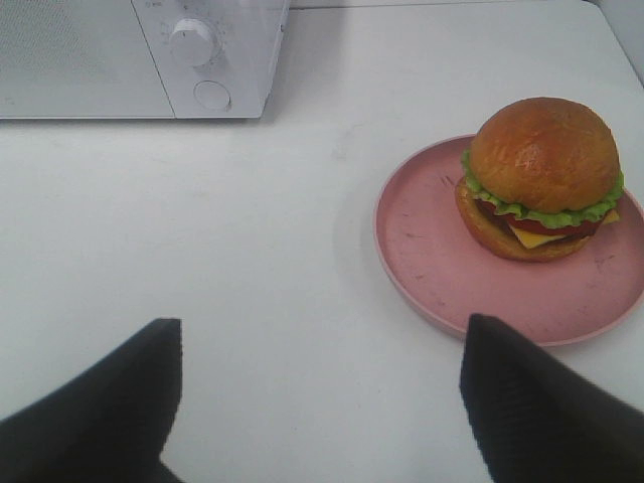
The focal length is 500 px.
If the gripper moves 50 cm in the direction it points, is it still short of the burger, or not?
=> nope
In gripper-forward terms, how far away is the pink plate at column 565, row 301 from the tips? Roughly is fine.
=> 22 cm
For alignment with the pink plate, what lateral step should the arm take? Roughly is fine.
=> right: 18 cm
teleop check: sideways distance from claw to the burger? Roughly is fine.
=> right: 15 cm
